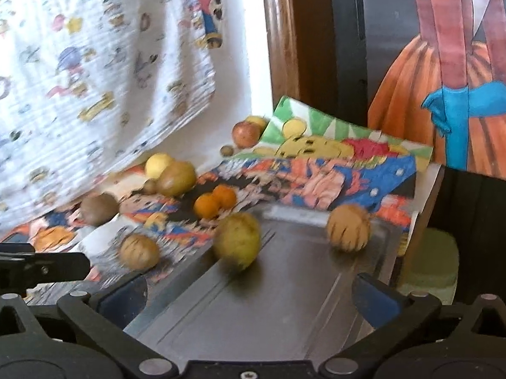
Question: If I drew a straight line from the yellow-green mango seen at (237, 242) to the metal tray seen at (288, 310), how long would it be?
Answer: 86 millimetres

Question: Do you know how wide the yellow-green mango is?
Answer: 52 millimetres

Question: The striped melon: how wide?
Answer: 51 millimetres

Question: Ranking the metal tray and the yellow-green mango by distance from the camera, which comes out farther?
Answer: the yellow-green mango

